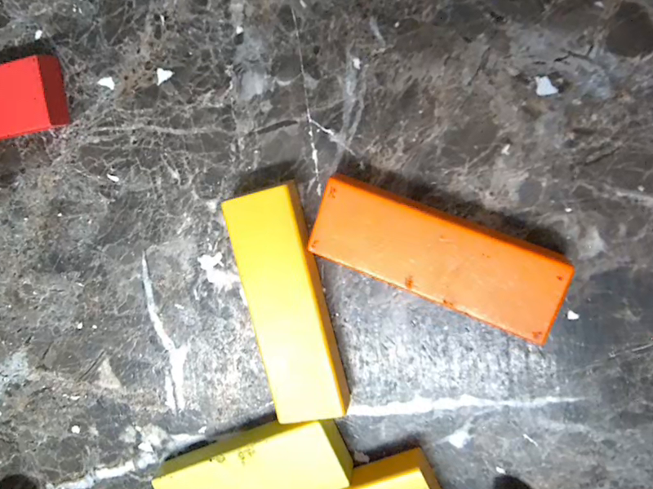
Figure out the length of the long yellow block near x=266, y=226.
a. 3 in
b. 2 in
a. 3 in
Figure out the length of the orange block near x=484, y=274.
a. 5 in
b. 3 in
b. 3 in
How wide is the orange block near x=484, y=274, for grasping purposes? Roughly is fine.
1 in.
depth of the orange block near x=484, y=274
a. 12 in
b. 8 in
b. 8 in
